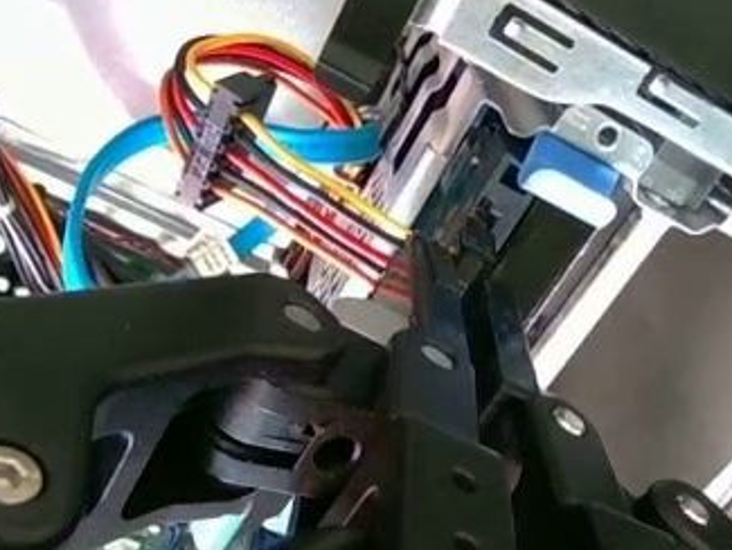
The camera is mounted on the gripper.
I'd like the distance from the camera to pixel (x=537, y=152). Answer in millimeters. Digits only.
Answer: 148
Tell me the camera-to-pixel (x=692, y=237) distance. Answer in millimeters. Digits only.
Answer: 261
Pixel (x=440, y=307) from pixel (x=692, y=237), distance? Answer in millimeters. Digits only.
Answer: 148
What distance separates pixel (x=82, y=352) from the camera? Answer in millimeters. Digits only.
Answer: 88
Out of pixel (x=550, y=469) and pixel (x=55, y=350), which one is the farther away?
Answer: pixel (x=550, y=469)
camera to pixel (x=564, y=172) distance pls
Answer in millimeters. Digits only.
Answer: 146
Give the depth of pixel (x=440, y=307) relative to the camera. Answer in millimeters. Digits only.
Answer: 140
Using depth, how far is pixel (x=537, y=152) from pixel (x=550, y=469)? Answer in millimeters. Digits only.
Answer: 58
